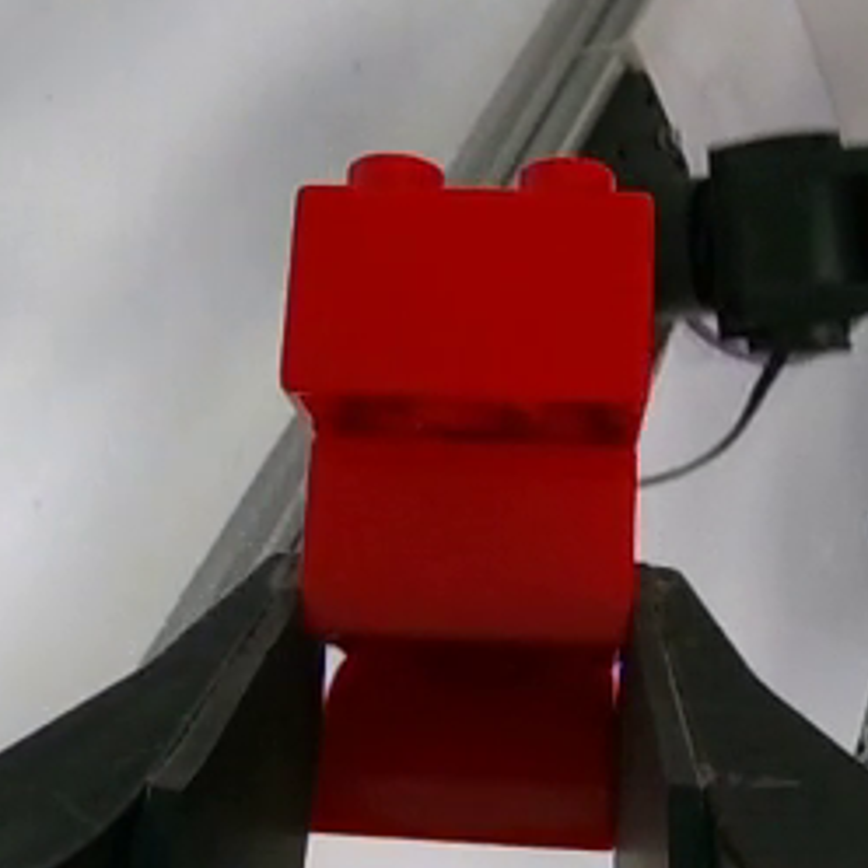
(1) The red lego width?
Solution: Approx. 1.2 inches.
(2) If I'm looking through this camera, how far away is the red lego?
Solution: Approx. 4.7 inches.
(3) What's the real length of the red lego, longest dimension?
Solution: Approx. 2.5 inches.
